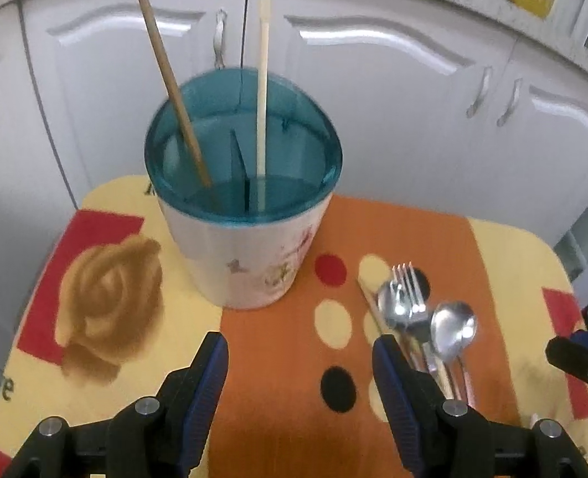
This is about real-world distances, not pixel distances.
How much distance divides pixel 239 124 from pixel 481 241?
0.953 ft

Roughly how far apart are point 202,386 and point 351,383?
6.72 inches

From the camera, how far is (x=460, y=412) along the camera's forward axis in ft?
0.227

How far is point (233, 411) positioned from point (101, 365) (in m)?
0.106

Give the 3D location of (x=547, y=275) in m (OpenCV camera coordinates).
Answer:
(0.311, 0.039, 0.333)

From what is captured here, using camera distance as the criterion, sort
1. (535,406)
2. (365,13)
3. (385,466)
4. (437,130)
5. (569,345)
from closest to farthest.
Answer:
(569,345)
(385,466)
(535,406)
(365,13)
(437,130)

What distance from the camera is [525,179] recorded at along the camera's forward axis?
0.630 m

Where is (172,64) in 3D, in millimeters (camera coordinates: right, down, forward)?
(-208, -303, 508)

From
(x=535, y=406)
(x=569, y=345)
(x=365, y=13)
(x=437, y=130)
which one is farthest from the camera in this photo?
(x=437, y=130)

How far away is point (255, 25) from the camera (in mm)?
463

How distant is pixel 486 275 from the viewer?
31.8 centimetres

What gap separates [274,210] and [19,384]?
243 millimetres

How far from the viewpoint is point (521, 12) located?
0.357 meters

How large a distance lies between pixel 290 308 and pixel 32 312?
9.03 inches

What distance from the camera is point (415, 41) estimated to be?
0.458 meters

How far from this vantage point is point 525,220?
2.387 ft

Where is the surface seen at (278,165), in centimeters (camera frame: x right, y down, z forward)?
(-1.1, -5.4, 25.0)

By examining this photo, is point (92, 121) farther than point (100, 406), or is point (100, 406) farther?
point (92, 121)

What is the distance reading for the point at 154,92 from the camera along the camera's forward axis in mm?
550

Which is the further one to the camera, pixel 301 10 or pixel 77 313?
pixel 301 10

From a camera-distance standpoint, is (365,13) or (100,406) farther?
(365,13)

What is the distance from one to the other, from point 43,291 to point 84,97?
0.490 metres

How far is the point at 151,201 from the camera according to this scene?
329 millimetres
